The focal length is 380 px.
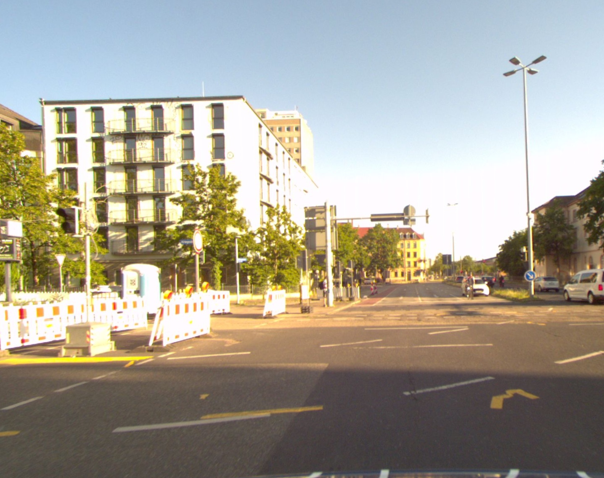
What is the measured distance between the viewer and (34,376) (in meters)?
7.88

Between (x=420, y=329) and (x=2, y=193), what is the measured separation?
28845 mm

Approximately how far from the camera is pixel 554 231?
5063cm

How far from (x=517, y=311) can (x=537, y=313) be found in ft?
3.80

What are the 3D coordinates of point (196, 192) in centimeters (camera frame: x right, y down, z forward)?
(-815, -365, 3482)

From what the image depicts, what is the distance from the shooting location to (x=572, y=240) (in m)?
49.1

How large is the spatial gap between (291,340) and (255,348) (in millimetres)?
1110

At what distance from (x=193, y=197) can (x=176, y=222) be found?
23.0 ft

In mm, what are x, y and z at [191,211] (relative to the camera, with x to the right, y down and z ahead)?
(-7837, -1855, 31726)

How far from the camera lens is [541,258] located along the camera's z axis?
172 feet

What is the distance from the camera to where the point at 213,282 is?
124 ft

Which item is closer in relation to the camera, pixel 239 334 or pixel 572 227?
pixel 239 334

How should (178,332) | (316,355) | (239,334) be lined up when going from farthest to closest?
(239,334), (178,332), (316,355)

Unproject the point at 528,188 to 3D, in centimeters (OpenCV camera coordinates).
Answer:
(1334, -307, 2073)

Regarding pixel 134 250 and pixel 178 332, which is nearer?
pixel 178 332

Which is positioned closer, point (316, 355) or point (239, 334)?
point (316, 355)

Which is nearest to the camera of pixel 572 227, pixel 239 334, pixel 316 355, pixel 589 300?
pixel 316 355

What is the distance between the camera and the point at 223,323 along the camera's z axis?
15.8m

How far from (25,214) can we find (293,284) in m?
19.4

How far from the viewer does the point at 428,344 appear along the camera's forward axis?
8.32 metres

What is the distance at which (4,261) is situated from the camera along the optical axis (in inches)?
1076

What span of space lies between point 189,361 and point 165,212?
32536mm

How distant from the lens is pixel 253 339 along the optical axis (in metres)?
11.0
